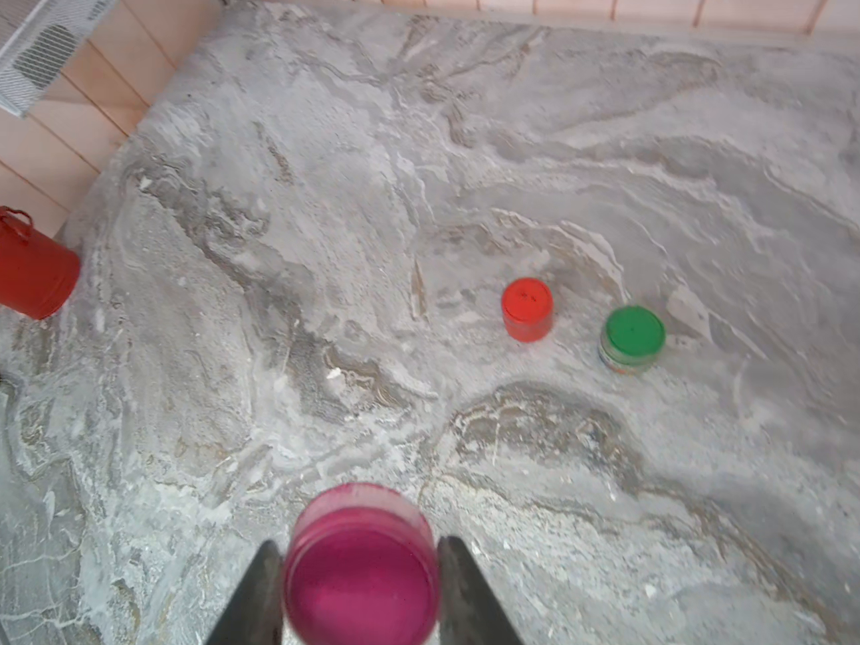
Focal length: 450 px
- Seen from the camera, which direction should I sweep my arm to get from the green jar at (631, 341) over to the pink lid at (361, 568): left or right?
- Left
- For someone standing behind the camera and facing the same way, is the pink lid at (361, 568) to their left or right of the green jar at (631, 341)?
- Left
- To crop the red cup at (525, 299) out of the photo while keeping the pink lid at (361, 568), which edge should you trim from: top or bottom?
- Top
